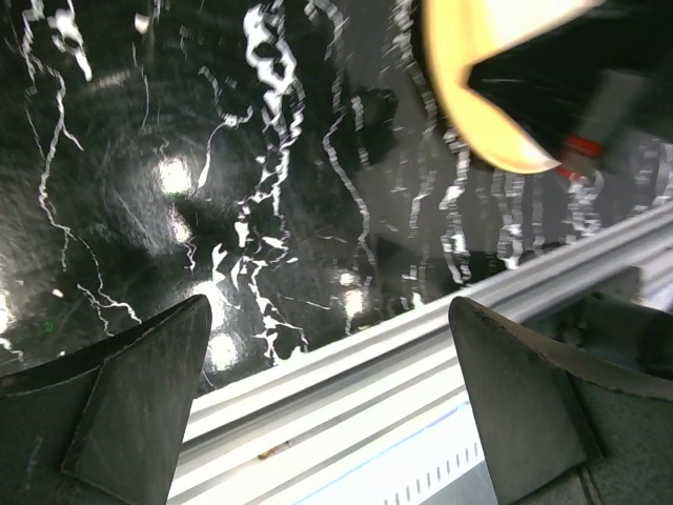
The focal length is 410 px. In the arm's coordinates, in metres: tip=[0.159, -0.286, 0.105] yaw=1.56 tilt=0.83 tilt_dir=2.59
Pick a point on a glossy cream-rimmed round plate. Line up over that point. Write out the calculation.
Glossy cream-rimmed round plate: at (466, 32)
Where the gripper would land: (246, 261)
Offset right in the image ≈ 0.152 m
Offset up in the image ≈ 0.149 m
Image right, in the arm's axes = (cos(yaw), sin(yaw)) = (cos(1.56), sin(1.56)) = (0.011, 1.000)
Image up, in the arm's axes = (-sin(yaw), cos(yaw)) = (-1.000, 0.011)
Move = offset right × image right + offset up × image up = 0.152 × (0.011, 1.000) + 0.149 × (-1.000, 0.011) = (-0.147, 0.154) m
Goal = tip + move = (0.159, -0.286) + (-0.147, 0.154) = (0.012, -0.132) m
Distance to move = √((-0.147)² + 0.154²) = 0.213 m
Lined up already (within 0.02 m)? 0.213 ≥ 0.02, so no
